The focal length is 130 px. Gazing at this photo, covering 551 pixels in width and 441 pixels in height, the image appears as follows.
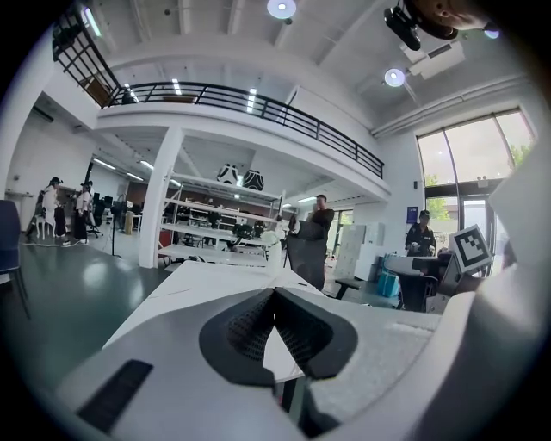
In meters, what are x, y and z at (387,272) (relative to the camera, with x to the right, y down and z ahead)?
(2.280, 1.020, 1.995)

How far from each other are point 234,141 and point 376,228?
395.5cm

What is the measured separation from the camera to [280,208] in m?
2.18

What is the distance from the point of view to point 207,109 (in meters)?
1.59

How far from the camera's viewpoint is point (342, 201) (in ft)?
14.94

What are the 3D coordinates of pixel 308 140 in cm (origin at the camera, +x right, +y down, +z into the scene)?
(64.9, -148.7, 212.5)

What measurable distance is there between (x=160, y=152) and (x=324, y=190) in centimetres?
435.2

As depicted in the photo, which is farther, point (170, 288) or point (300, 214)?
point (300, 214)

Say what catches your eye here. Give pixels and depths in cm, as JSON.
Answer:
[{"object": "tabletop", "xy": [199, 288], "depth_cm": 43.4}]

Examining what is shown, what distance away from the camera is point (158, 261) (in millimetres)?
1971

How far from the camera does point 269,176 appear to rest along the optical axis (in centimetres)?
380.9

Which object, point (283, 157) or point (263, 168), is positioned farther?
point (263, 168)

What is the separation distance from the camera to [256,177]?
2.16 m

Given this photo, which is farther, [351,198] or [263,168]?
[351,198]

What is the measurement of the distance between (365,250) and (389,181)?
7.112ft

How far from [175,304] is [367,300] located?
283.5cm

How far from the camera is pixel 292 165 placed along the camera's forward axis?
299.9 cm

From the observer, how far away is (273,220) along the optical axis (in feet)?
7.12
